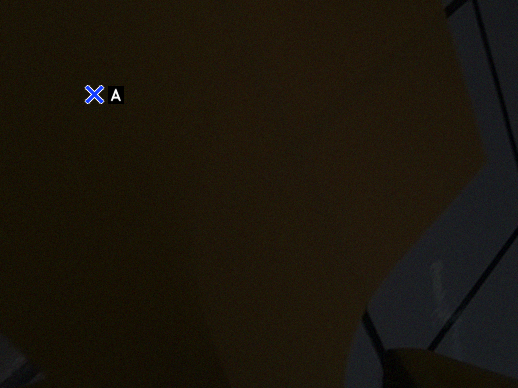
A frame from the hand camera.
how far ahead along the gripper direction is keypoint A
Around 48 mm.
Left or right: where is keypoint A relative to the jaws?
Left.
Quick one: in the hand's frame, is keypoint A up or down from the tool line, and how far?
29 mm up.
